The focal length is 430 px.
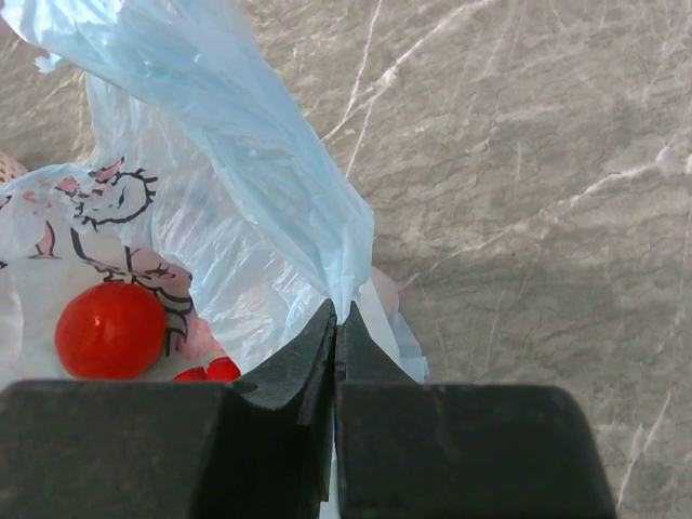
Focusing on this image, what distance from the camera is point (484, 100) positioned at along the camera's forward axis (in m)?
0.304

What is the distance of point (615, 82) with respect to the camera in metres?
0.272

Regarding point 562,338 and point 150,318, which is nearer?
point 562,338

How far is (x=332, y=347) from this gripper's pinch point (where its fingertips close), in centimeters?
4.5

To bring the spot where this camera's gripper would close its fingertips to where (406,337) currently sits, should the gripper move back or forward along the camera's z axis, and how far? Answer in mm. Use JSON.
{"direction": "forward", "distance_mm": 127}

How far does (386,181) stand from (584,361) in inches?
6.91

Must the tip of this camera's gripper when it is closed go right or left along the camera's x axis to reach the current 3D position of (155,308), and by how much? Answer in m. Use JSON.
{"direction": "left", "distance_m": 0.157}

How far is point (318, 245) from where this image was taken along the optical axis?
155 millimetres

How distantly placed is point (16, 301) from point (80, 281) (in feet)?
0.137

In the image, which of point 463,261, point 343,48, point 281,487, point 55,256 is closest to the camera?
point 281,487

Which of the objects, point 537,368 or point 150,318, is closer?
point 537,368

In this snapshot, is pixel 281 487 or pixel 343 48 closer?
pixel 281 487

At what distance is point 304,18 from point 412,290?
0.290 m

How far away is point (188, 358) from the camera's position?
0.341 metres

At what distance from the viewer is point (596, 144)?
0.872 feet

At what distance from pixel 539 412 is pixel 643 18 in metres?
0.345

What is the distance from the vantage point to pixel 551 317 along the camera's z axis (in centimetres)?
24.8

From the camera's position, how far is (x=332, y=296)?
5.65 inches

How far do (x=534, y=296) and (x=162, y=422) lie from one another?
255 mm

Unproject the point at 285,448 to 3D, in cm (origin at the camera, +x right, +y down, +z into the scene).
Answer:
(-0.8, 2.3, 5.0)

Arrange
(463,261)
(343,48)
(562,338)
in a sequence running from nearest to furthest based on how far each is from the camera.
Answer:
1. (562,338)
2. (463,261)
3. (343,48)

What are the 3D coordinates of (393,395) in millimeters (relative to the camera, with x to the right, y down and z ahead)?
(3, 11, 33)

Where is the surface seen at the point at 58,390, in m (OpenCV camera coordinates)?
(-0.024, 0.011, 0.034)

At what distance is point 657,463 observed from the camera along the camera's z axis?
0.211 metres

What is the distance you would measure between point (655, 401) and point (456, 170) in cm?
17.9

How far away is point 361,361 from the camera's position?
90 millimetres

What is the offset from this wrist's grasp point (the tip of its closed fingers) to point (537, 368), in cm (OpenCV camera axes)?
(11.1, 4.5, 9.4)
